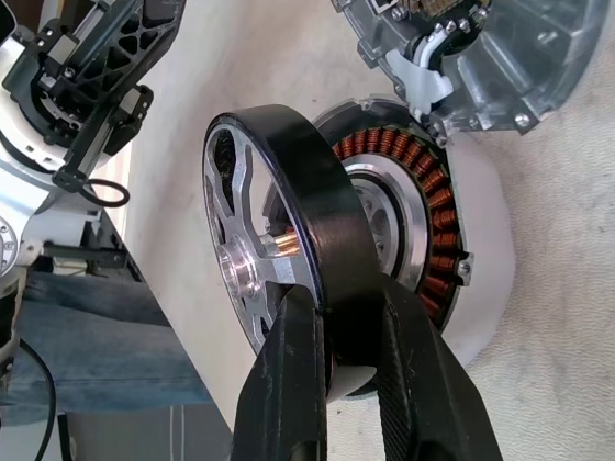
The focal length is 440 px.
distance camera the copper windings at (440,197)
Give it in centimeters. 12.3 centimeters
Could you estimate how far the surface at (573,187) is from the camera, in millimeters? 116 millimeters
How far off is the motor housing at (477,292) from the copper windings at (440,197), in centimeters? 2.8 centimeters
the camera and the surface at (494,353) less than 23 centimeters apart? Yes
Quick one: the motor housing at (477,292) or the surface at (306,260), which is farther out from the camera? The motor housing at (477,292)
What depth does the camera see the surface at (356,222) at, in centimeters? 8.5 centimeters
